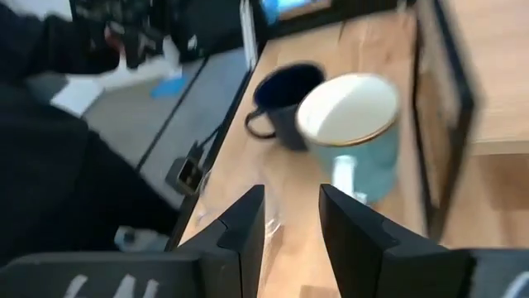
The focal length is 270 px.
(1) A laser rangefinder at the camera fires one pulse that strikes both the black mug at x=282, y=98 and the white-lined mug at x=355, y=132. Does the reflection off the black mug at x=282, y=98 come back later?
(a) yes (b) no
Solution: (a)
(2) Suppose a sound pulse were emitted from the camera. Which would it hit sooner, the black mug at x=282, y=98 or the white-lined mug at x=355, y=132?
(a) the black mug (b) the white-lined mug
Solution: (b)
